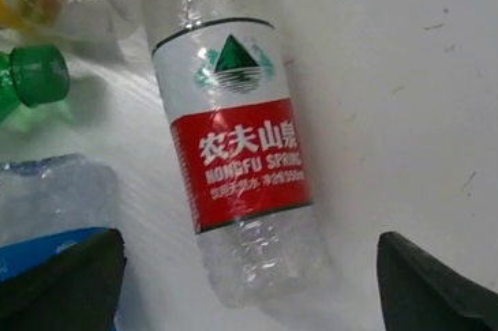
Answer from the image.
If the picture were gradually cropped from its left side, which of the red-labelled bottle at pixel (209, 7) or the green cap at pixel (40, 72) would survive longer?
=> the red-labelled bottle
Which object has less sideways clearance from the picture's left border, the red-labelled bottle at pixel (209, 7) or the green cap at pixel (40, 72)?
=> the green cap
